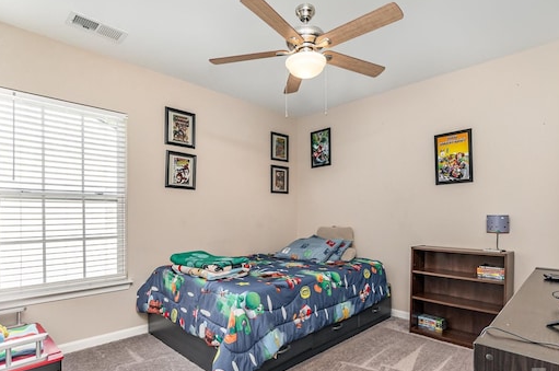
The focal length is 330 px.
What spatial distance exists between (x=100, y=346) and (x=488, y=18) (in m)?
4.03

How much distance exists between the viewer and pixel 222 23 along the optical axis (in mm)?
2526

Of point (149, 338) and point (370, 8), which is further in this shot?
point (149, 338)

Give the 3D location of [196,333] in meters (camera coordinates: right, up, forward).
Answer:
(-0.61, -1.09, 2.43)

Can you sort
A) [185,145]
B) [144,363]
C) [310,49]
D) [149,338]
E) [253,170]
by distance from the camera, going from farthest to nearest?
[253,170], [185,145], [149,338], [144,363], [310,49]

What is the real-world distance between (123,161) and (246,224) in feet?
5.23

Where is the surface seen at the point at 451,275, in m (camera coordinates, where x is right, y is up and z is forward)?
(1.59, -0.83, 2.96)

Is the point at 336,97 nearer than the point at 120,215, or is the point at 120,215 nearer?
the point at 120,215

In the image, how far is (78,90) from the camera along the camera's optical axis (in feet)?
9.71

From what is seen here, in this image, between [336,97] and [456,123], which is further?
[336,97]

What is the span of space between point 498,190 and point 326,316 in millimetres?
1934

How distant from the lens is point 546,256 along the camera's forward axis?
265cm

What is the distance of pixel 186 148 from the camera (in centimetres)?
363

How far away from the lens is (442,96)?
3370mm

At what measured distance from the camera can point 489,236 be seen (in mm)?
2979

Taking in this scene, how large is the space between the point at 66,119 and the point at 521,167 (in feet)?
12.9

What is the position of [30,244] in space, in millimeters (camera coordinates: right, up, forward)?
(-1927, -463, 2652)

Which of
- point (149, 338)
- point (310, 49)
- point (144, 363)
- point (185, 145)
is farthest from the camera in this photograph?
point (185, 145)

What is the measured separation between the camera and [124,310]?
309 centimetres

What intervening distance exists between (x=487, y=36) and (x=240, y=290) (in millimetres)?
2747

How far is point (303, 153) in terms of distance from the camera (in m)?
4.72

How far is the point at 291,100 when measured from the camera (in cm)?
415

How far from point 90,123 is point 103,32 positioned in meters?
0.77
